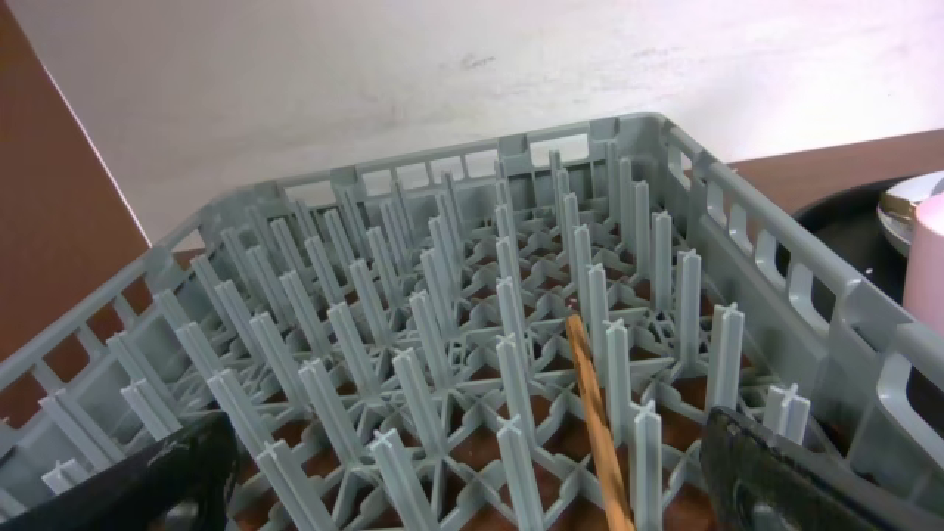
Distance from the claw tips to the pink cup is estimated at 30.7 centimetres.
